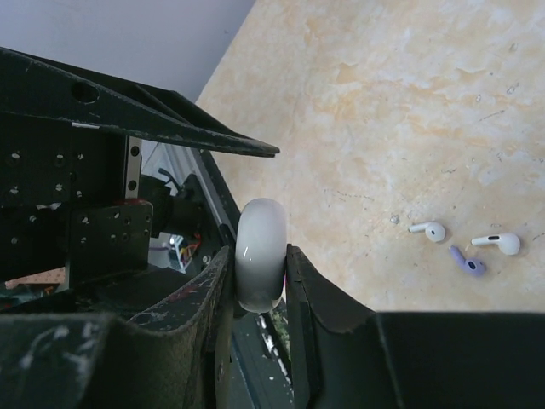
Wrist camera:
the spot at pixel column 96, row 129 camera distance:
7.0 inches.
the spot at pixel column 461, row 250-the spot at pixel column 508, row 355 closer to camera:
The spot at pixel column 508, row 355.
estimated depth of the spot at pixel column 124, row 186:
7.5 inches.
sensor-to-spot at pixel column 181, row 148 distance:
27.5 inches.
the spot at pixel column 197, row 262 camera distance:
21.5 inches.
depth at the spot at pixel column 30, row 31:
22.3 inches.
distance between the spot at pixel column 124, row 186 and the spot at pixel column 96, row 129:
1.3 inches.
d(the spot at pixel column 508, row 355, the spot at pixel column 181, row 148):
28.1 inches.
